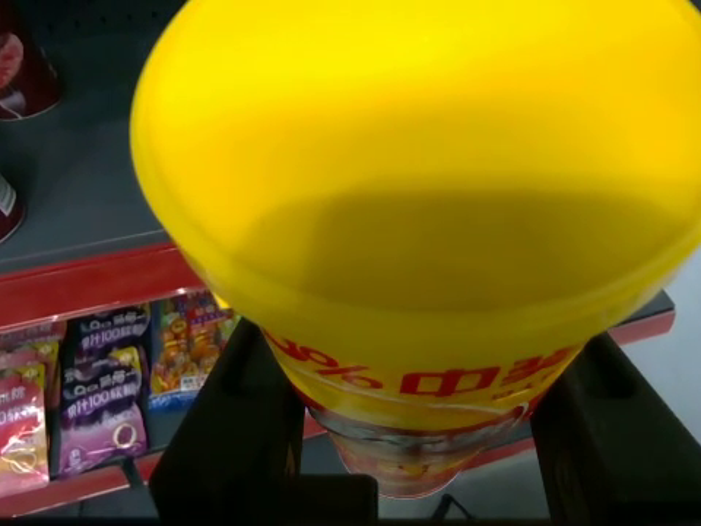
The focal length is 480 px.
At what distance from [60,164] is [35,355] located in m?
0.453

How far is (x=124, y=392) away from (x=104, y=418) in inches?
1.61

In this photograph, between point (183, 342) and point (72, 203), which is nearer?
point (72, 203)

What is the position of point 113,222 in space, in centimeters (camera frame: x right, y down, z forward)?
(-16.4, -2.8, 34.1)

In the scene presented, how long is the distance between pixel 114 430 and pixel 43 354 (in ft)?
0.558

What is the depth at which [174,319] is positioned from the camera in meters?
0.731

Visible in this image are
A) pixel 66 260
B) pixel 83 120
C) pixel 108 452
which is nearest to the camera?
pixel 66 260

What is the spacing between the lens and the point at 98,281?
1.079 ft

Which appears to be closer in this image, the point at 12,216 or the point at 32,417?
the point at 12,216

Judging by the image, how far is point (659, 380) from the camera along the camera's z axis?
48.00 inches

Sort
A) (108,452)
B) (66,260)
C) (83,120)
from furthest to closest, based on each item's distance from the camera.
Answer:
(108,452), (83,120), (66,260)

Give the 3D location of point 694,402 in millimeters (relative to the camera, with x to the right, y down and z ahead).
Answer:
(899, 364, 1189)

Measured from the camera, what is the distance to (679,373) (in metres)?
1.233

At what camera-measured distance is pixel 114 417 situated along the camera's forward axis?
667 millimetres

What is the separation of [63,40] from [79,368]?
0.453 meters

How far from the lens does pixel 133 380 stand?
697mm

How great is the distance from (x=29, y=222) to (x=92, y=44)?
241 mm

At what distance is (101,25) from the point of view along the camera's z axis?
0.497 metres

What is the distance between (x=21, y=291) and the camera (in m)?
0.323

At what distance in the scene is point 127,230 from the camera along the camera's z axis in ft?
1.102

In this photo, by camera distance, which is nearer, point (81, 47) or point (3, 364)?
point (81, 47)

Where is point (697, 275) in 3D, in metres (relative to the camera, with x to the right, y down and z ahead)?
(1.058, 0.038, 1.395)

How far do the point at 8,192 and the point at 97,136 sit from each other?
0.090 m
